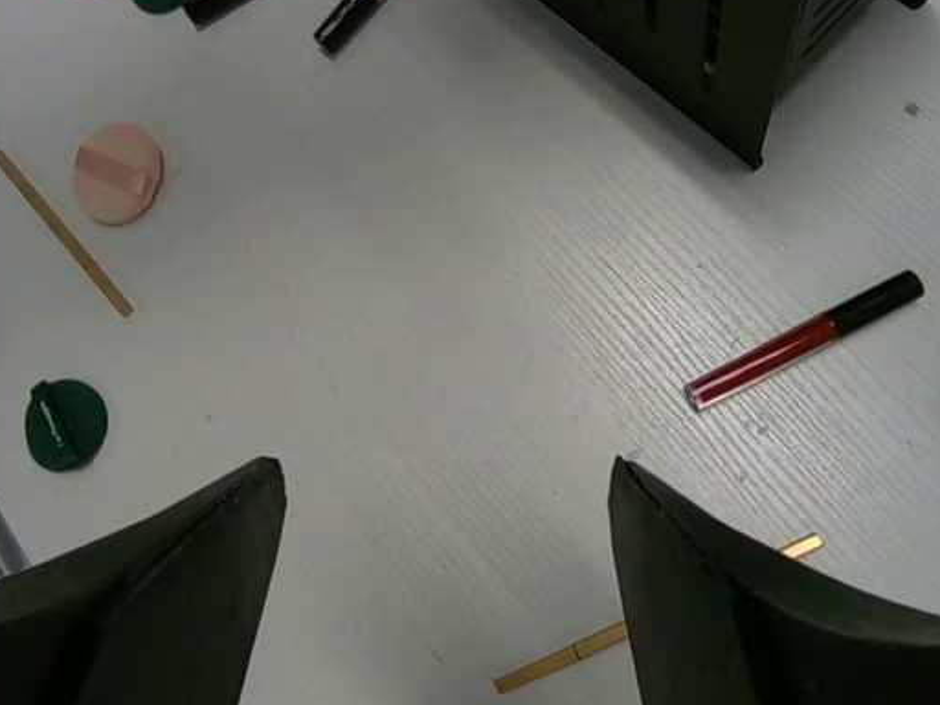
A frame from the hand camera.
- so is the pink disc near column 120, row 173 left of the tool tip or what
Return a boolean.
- True
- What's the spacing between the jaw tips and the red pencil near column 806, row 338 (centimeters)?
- Approximately 21.9 centimeters
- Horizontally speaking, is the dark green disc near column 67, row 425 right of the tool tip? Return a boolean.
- False
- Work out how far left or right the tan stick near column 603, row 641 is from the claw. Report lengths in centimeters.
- Right by 6.1 centimeters
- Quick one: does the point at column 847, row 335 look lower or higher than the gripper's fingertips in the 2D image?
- Higher
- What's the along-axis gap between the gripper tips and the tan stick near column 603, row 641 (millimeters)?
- Approximately 34 millimeters
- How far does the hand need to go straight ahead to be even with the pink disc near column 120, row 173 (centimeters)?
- Approximately 27.3 centimeters
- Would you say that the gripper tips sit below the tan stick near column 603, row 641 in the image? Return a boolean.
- False
